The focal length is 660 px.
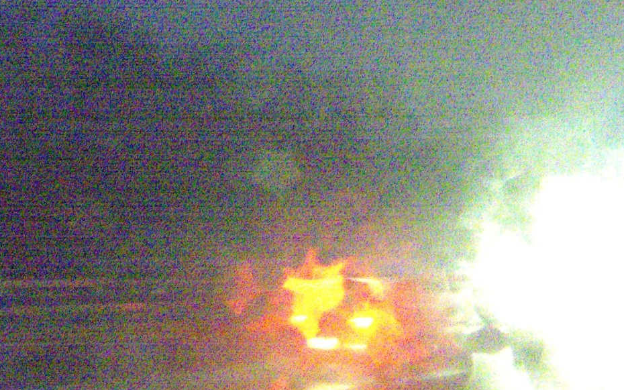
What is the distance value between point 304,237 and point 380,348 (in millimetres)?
37276

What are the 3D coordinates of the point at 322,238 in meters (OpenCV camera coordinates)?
(0.63, 2.92, 46.83)

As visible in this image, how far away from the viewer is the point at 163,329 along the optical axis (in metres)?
11.2

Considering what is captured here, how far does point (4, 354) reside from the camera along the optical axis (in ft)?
31.4

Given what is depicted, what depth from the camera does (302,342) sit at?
8224 mm

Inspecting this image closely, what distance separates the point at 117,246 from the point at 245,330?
128 feet

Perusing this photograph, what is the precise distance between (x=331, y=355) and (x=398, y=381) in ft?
3.04

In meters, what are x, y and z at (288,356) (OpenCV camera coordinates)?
(-0.28, 1.90, 8.05)

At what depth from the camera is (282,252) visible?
4301cm

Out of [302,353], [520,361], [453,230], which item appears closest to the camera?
[302,353]

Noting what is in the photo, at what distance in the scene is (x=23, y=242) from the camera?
41.3m

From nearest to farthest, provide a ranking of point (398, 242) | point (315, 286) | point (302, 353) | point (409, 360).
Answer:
point (302, 353) < point (315, 286) < point (409, 360) < point (398, 242)

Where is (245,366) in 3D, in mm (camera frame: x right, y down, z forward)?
(-893, 2255, 8897)

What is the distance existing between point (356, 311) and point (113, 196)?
34070mm

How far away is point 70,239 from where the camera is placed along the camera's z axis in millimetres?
39604

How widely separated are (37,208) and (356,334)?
36.4 m

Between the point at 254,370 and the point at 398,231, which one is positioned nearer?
the point at 254,370

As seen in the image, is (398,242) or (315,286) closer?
(315,286)

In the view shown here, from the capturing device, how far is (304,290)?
28.2 ft

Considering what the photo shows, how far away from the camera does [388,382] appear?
337 inches

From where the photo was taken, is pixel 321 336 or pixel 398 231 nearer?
pixel 321 336

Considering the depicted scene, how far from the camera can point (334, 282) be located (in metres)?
8.95

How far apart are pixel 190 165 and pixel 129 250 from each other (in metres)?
8.96
